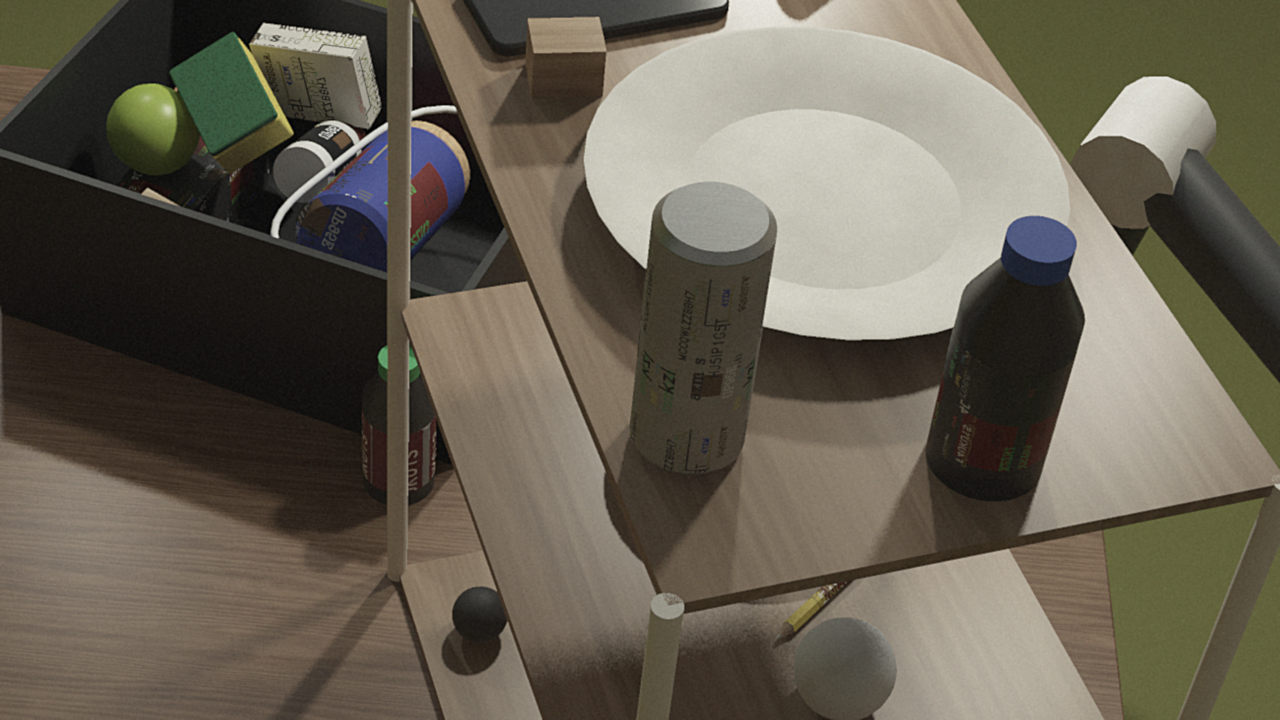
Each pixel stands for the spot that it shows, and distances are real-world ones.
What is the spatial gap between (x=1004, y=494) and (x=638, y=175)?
0.26 m

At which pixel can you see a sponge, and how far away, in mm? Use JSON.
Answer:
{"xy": [231, 103], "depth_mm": 1800}

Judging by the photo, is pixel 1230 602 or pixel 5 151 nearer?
pixel 1230 602

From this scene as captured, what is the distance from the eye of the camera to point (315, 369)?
174.2cm

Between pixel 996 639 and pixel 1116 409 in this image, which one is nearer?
pixel 1116 409

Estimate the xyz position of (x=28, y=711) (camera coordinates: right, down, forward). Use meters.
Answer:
(-0.416, 0.239, 1.562)

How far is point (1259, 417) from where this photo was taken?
293.9cm

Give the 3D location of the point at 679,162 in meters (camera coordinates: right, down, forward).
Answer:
(0.020, -0.102, 1.185)

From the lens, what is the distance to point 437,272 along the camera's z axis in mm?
1907

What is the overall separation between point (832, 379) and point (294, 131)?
3.353ft

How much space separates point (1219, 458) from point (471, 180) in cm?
101.0

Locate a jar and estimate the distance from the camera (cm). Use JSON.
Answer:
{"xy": [362, 199], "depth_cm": 170.6}

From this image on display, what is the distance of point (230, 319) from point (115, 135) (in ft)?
0.65

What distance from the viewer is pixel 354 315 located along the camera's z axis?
5.533 feet

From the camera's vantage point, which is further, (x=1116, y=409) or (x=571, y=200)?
(x=571, y=200)

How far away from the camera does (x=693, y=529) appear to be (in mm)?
1011

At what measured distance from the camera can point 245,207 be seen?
6.372 ft

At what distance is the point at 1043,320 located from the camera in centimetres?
96.9

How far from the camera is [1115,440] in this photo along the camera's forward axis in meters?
1.07
